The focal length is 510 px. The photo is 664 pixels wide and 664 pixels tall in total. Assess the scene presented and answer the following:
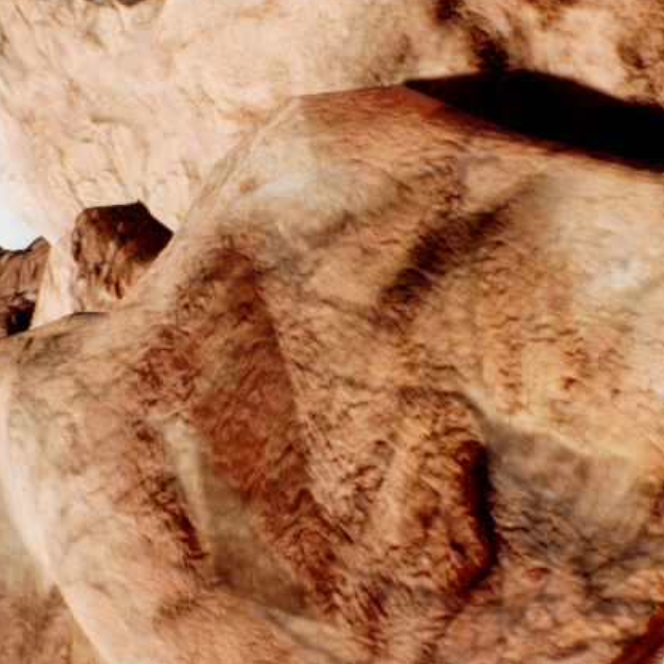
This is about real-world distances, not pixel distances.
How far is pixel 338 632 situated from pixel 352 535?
2.59 feet

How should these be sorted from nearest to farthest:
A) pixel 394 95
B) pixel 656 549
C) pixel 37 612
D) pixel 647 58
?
1. pixel 656 549
2. pixel 394 95
3. pixel 647 58
4. pixel 37 612

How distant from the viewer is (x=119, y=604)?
493cm

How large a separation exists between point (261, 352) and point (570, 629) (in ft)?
11.5

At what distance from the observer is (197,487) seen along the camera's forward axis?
15.5 feet

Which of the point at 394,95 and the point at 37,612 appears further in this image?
the point at 37,612

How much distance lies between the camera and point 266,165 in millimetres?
5261

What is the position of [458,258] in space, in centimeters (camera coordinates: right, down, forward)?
(117, -71, 506)

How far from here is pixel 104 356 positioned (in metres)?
5.28

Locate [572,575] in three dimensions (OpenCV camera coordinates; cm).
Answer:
(183, 188, 436)

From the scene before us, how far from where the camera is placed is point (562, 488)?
14.4 ft

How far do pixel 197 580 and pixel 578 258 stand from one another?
14.6ft

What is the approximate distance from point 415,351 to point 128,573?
3.46 metres

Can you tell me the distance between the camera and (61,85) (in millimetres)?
10510

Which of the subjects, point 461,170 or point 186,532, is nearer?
point 186,532

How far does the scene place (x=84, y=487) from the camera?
4.85 metres

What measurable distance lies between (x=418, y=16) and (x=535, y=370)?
14.6 feet

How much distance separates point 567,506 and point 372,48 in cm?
550

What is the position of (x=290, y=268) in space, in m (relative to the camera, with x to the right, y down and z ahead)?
(-0.46, -0.68, 5.36)

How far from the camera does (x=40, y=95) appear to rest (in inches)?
423

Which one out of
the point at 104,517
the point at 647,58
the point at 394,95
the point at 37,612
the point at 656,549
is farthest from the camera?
the point at 37,612

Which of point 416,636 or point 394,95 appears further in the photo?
point 394,95

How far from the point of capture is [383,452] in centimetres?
478
